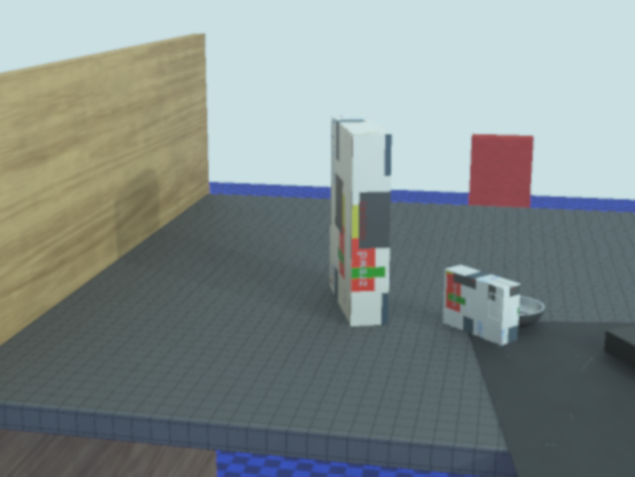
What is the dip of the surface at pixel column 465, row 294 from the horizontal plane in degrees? 90 deg
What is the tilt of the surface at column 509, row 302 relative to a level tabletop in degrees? 90 deg
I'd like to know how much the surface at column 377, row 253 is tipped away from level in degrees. 90 deg
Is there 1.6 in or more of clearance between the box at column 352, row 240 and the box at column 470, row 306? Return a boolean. true
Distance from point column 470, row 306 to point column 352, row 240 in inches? 5.7 in
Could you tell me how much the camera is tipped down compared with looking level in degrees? 15 deg
